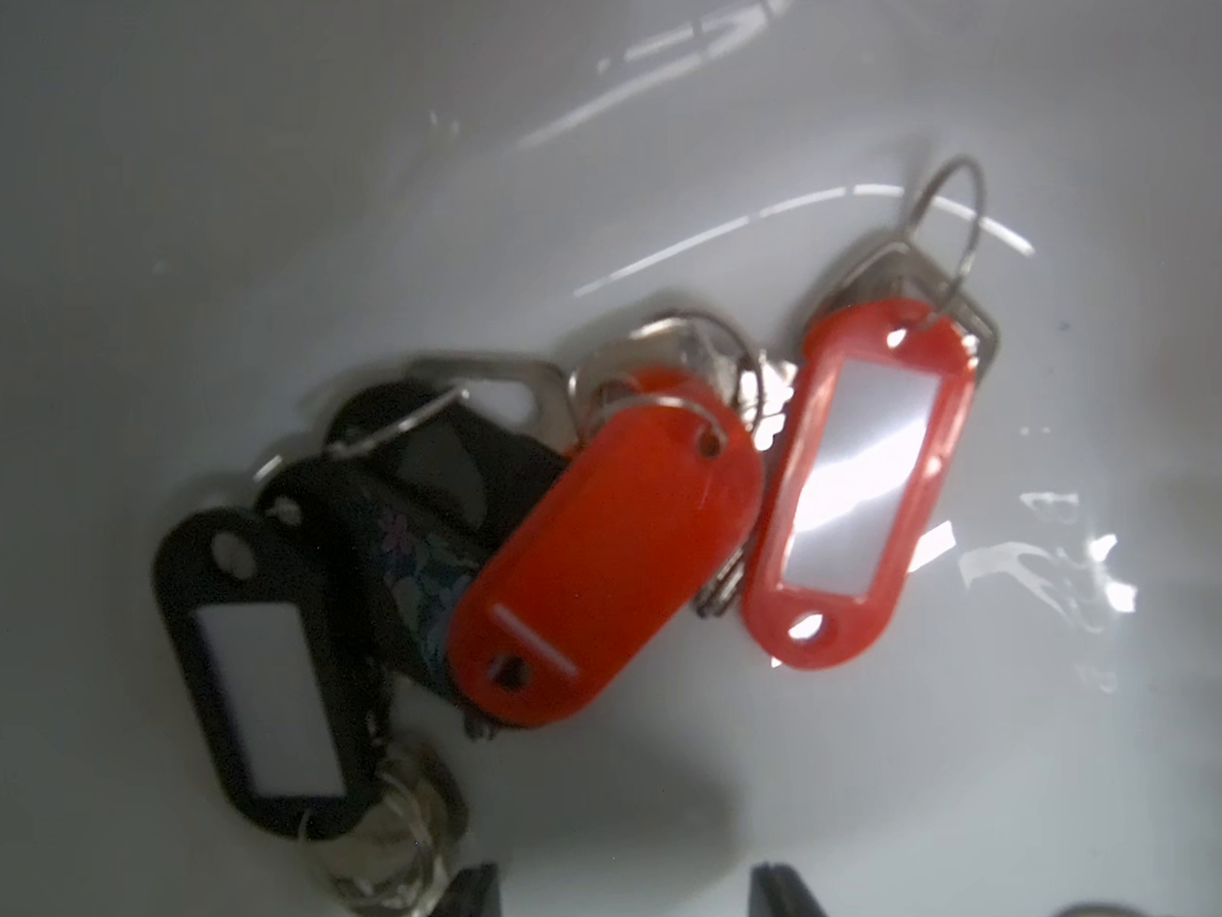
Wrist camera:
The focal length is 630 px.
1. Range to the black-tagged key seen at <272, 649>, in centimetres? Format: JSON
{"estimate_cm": 9.3}
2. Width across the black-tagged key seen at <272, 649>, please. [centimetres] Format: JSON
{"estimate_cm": 2.7}
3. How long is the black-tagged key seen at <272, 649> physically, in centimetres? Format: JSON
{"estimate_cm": 5.2}
